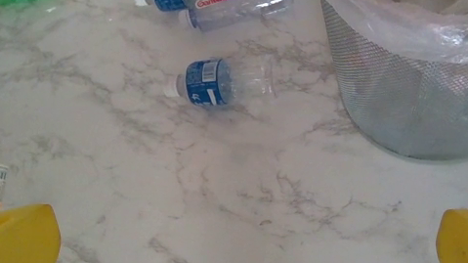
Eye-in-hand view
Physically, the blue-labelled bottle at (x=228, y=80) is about 6.0 inches in length.
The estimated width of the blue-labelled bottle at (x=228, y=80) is 2.5 inches.
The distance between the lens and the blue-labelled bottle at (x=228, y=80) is 21.2 inches.
